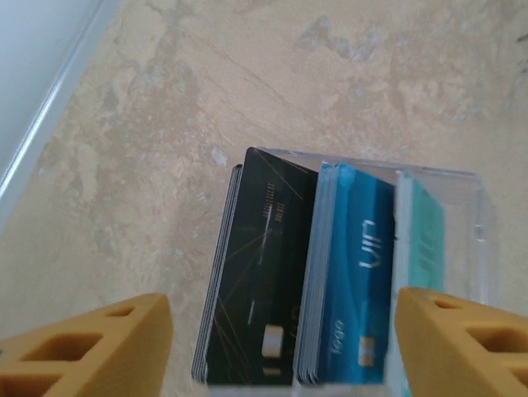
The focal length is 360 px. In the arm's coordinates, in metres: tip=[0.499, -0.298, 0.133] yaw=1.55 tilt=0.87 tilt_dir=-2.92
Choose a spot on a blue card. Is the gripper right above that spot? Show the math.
Blue card: at (357, 302)
Going straight down, the gripper lands at: (314, 309)
Error right in the image ≈ 0.016 m
Error up in the image ≈ 0.002 m
Image right, in the arm's axes = (cos(yaw), sin(yaw)) = (cos(1.55), sin(1.55)) = (0.021, 1.000)
Image up, in the arm's axes = (-sin(yaw), cos(yaw)) = (-1.000, 0.021)
Move = error right × image right + error up × image up = 0.016 × (0.021, 1.000) + 0.002 × (-1.000, 0.021) = (-0.002, 0.016) m
Goal = tip + move = (0.499, -0.298) + (-0.002, 0.016) = (0.497, -0.282) m
Length of the move = √((-0.002)² + 0.016²) = 0.016 m
Lined up (within 0.02 m)? 0.016 < 0.02, so yes
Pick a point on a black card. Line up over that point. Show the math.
Black card: at (250, 351)
Going straight down, the gripper lands at: (314, 309)
Error right in the image ≈ -0.025 m
Error up in the image ≈ -0.016 m
Image right, in the arm's axes = (cos(yaw), sin(yaw)) = (cos(1.55), sin(1.55)) = (0.021, 1.000)
Image up, in the arm's axes = (-sin(yaw), cos(yaw)) = (-1.000, 0.021)
Move = error right × image right + error up × image up = -0.025 × (0.021, 1.000) + (-0.016) × (-1.000, 0.021) = (0.015, -0.025) m
Goal = tip + move = (0.499, -0.298) + (0.015, -0.025) = (0.514, -0.323) m
Length of the move = √(0.015² + (-0.025)²) = 0.029 m
Already lined up (within 0.02 m)? 0.029 ≥ 0.02, so no
